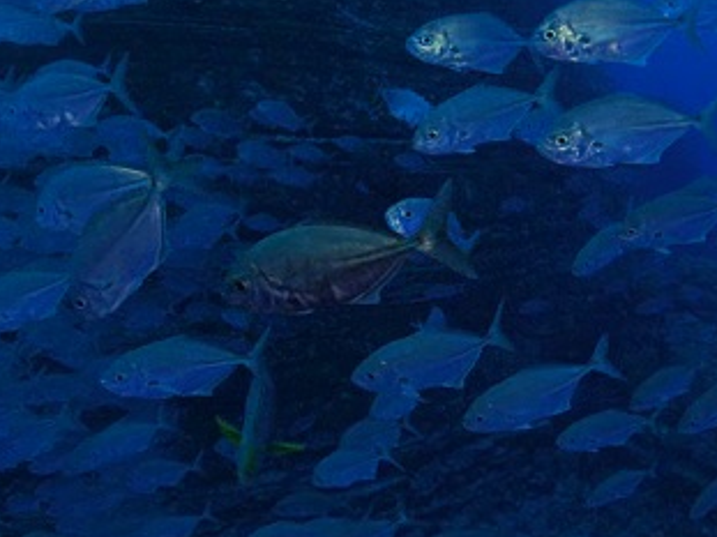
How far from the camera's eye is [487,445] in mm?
7501

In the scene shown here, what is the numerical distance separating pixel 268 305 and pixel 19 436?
11.6 ft

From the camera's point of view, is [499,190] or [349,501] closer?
[349,501]

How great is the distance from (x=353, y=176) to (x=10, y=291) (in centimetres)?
328

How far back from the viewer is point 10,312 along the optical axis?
4.78 metres

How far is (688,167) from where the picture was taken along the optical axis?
21525 millimetres

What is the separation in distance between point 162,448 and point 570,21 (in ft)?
14.8

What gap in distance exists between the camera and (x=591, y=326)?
28.1ft

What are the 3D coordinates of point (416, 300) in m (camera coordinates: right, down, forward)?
(0.52, 0.29, 7.53)

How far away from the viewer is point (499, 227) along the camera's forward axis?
8316 millimetres

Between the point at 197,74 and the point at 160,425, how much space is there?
3056 mm

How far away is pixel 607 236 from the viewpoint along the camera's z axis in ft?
17.6

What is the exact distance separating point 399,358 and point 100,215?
162cm

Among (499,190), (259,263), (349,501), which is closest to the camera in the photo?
(259,263)

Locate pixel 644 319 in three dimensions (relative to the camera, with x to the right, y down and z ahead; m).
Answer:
(3.00, 0.53, 8.59)

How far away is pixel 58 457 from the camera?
234 inches

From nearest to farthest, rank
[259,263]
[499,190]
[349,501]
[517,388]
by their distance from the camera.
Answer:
[259,263], [517,388], [349,501], [499,190]

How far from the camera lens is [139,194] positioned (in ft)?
10.9

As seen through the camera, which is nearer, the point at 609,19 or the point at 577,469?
the point at 609,19

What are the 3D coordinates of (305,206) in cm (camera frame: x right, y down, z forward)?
(-42, -52, 727)

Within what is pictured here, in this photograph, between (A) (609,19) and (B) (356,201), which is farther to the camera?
(B) (356,201)

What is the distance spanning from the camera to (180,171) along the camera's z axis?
11.0 feet

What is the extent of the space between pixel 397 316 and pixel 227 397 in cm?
158
